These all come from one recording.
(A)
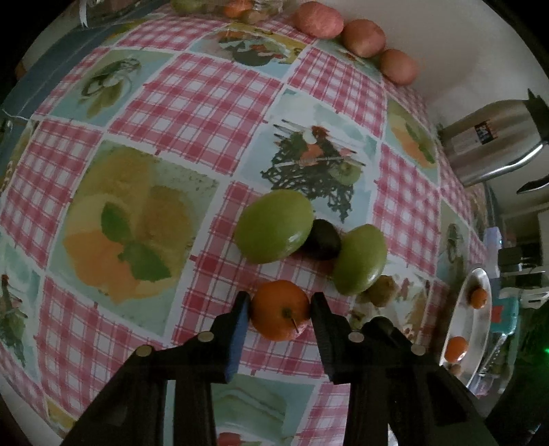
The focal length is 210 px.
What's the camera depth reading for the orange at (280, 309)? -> ~4.3 inches
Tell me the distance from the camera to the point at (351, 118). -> ~7.6 inches
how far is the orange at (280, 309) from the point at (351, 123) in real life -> ~7.8 inches
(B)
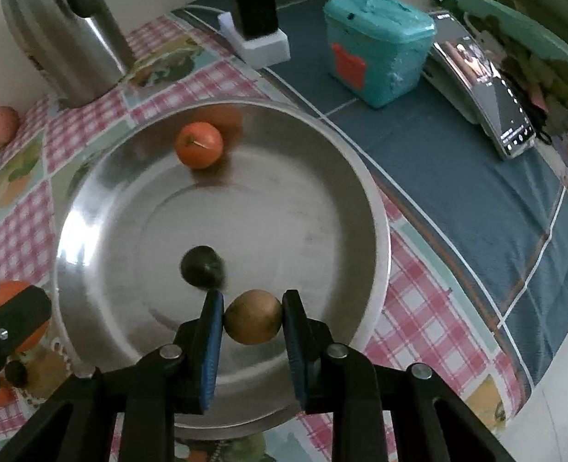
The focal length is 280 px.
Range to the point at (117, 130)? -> ~9.8 inches
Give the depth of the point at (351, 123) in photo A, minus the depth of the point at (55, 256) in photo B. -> 1.1 inches
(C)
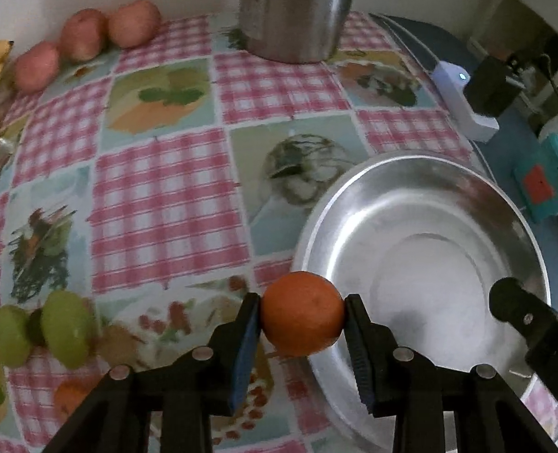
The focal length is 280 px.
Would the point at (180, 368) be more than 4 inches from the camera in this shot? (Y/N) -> N
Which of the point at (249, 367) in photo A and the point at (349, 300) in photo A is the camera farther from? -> The point at (349, 300) in photo A
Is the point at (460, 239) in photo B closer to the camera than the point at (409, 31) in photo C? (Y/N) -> Y
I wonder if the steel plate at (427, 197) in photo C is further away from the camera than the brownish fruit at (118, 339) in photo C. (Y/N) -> Y
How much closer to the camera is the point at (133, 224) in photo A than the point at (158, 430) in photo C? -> 0.8 inches
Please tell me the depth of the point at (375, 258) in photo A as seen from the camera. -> ~5.3 inches
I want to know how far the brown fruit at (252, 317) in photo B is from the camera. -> ~4.3 inches
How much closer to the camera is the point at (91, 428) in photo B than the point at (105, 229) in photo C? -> 5.9 inches
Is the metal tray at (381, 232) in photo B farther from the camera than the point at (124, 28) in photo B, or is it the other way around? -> The point at (124, 28) in photo B
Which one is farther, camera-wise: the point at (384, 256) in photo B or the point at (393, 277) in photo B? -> The point at (393, 277) in photo B
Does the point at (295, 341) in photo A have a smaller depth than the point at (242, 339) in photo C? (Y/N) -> N
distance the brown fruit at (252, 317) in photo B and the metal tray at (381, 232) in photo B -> ~3.4 inches
